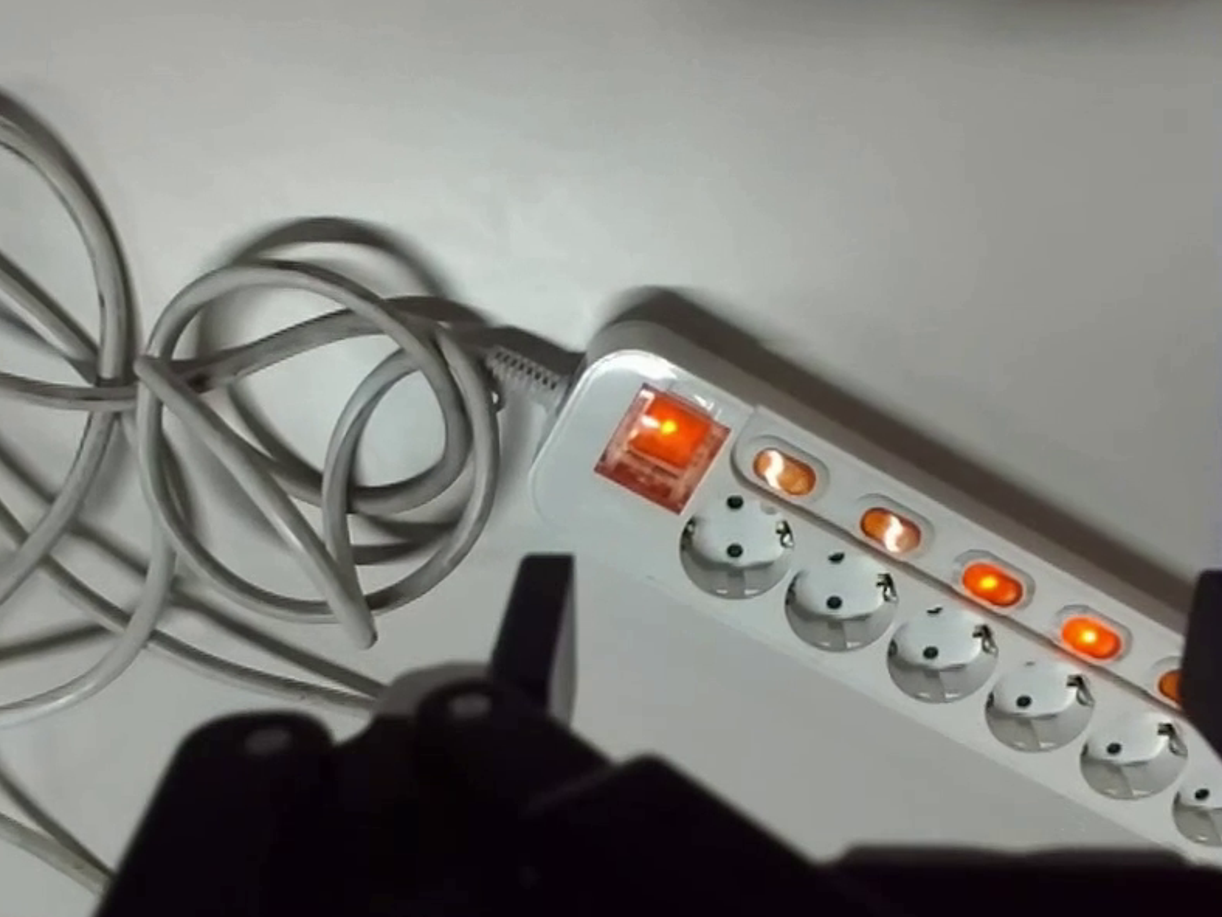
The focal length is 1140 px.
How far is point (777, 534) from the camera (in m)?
0.404
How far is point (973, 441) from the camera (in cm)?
41.4
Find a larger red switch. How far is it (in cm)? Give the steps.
Pixel: (667, 436)
Edges: (636, 494), (691, 400)
Span in pixels = √((691 - 636)² + (494 - 400)²) = 109 px
Physical span ≈ 3.7 cm
Distance = focal length × physical span / span in pixels = 1140 × 3.7 / 109 = 38.7 cm
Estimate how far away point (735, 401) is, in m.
0.371
